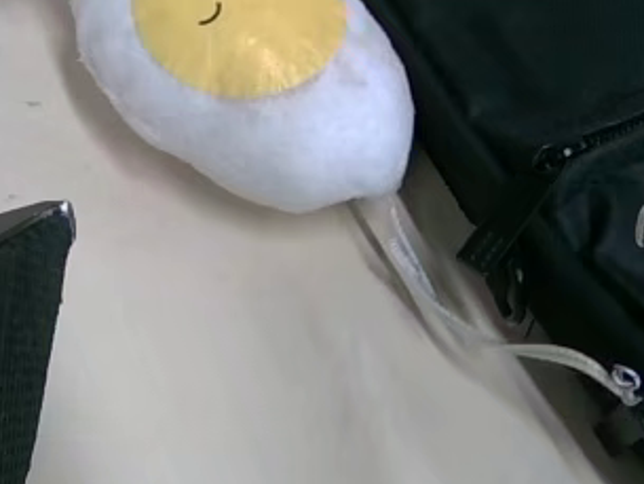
- Estimate the camera's range to the spot at column 554, row 121.
- approximately 7.4 inches
- I'd like the distance from the camera to the spot at column 174, row 305.
- approximately 7.3 inches
- Length of the straight line joining the spot at column 391, row 146 and the spot at column 174, row 305?
- approximately 2.4 inches
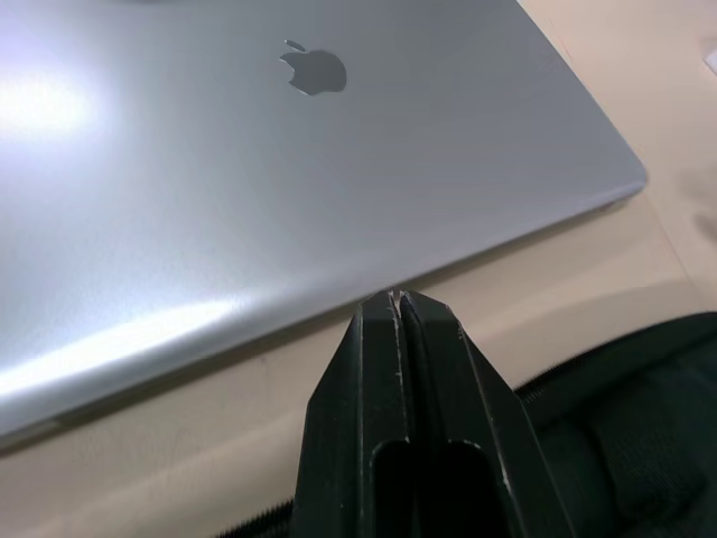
- Estimate the camera's range to the spot at column 154, row 472.
- approximately 4.6 inches
- I'd like the distance from the camera to the spot at column 521, row 418.
- approximately 2.5 inches
- Length of the straight line joining the spot at column 137, row 454 and the spot at column 521, row 418?
- approximately 4.1 inches
